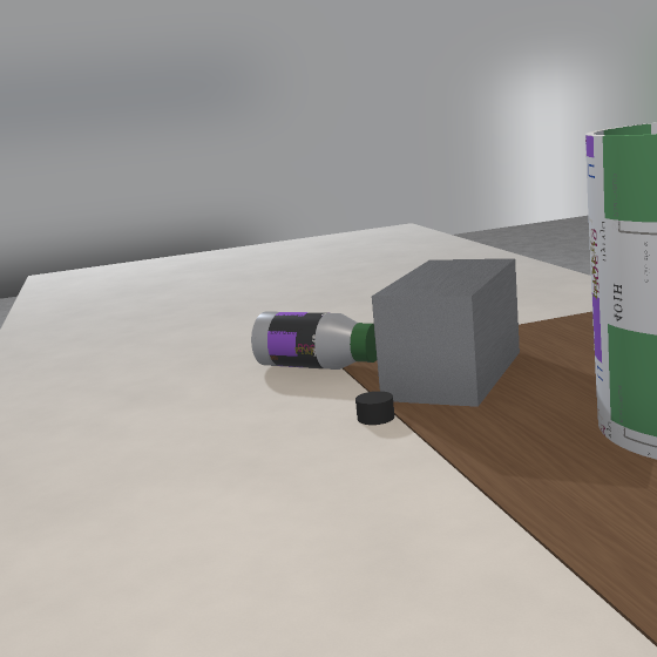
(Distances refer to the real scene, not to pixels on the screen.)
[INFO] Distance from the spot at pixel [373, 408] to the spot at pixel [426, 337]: 5.9 centimetres
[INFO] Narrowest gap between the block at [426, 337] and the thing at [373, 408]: 1.5 centimetres
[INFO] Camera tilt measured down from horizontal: 14°
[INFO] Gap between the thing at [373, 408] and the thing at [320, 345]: 7.3 centimetres
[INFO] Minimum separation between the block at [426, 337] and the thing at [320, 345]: 2.8 centimetres
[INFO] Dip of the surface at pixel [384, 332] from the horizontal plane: 90°
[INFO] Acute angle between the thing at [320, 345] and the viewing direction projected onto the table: 61°
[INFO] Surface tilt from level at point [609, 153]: 89°
